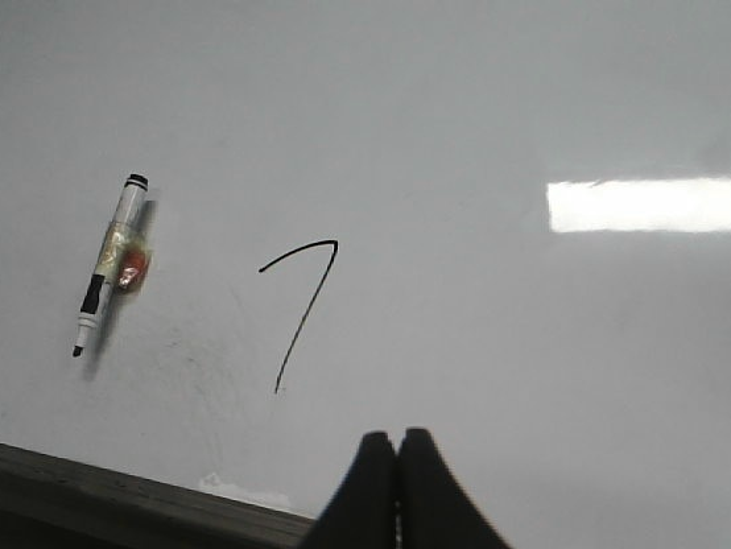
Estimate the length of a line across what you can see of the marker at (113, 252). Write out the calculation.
Physical size ≈ 13.6 cm
Edge pixels: (74, 355), (142, 177)
Size in pixels = √((142 − 74)² + (355 − 177)²) = 191 px
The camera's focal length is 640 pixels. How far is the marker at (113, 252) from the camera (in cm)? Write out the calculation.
Depth = focal length × physical size ÷ size in pixels = 640 × 13.6 ÷ 191 = 45.6 cm
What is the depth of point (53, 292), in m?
0.490
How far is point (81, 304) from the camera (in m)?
0.478
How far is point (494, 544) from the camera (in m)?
0.077
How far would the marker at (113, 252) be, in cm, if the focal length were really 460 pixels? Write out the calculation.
Depth = focal length × physical size ÷ size in pixels = 460 × 13.6 ÷ 191 = 32.8 cm
